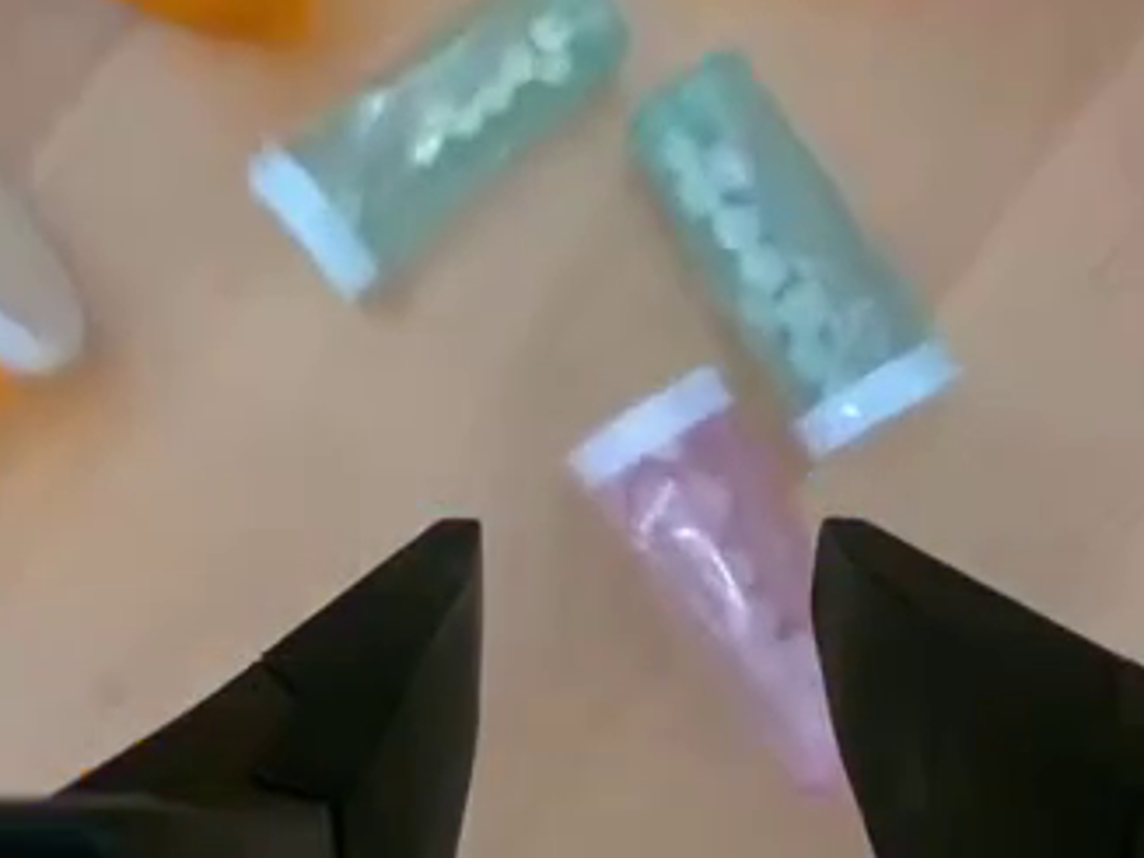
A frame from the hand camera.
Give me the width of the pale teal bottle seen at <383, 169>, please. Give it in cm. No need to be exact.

roughly 2 cm

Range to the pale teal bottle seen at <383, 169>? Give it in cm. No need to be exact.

I'd say 17 cm.

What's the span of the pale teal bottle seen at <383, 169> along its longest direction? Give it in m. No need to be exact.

Probably 0.06 m.

